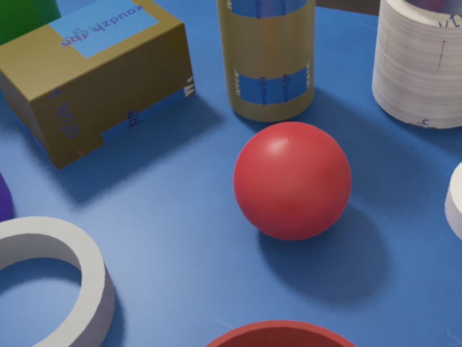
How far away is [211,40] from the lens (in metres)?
0.509

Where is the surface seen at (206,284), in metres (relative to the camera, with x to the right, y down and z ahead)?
(-0.014, 0.063, 0.352)

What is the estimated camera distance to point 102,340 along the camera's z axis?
0.334 metres

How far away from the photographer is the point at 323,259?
35.6cm

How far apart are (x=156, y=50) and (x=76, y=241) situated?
14.4cm

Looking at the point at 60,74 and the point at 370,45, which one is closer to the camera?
the point at 60,74

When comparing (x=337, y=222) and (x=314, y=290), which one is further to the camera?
(x=337, y=222)

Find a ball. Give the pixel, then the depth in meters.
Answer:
(291,181), 0.321 meters

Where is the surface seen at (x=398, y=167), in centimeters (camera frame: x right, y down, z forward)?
(10.7, -0.4, 39.9)

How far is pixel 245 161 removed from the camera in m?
0.338

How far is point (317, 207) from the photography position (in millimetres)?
326

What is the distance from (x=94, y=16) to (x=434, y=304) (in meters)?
0.290

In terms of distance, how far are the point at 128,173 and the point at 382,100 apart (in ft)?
0.587

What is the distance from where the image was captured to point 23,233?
0.358 m

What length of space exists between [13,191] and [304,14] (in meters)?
0.221

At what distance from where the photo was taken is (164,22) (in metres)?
0.423

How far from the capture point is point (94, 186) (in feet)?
1.348

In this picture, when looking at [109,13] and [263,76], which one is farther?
[109,13]
